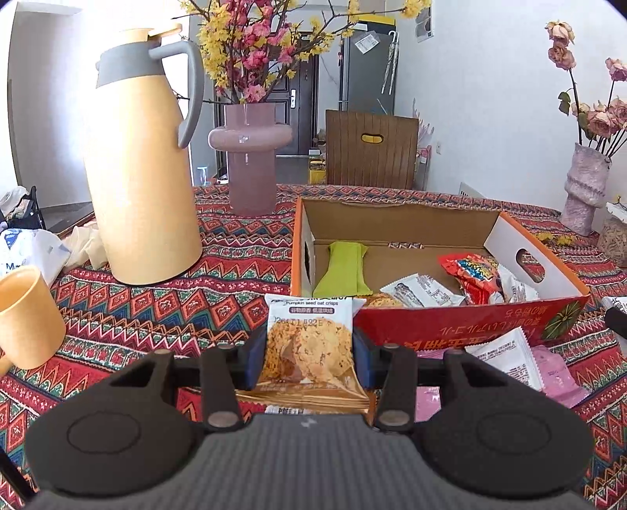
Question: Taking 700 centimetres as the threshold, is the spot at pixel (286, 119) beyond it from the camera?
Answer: Nope

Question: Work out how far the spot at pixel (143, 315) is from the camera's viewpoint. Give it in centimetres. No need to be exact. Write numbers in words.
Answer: Twenty-eight centimetres

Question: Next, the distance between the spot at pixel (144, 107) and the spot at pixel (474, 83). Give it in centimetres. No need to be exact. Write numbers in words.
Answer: One hundred sixty-six centimetres

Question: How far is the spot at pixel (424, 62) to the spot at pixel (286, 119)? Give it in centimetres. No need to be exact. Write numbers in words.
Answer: Two hundred ninety-one centimetres

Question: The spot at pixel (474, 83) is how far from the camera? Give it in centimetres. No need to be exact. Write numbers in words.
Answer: One hundred twenty centimetres

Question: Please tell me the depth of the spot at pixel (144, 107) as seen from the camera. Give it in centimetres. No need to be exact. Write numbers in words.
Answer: Twenty-four centimetres

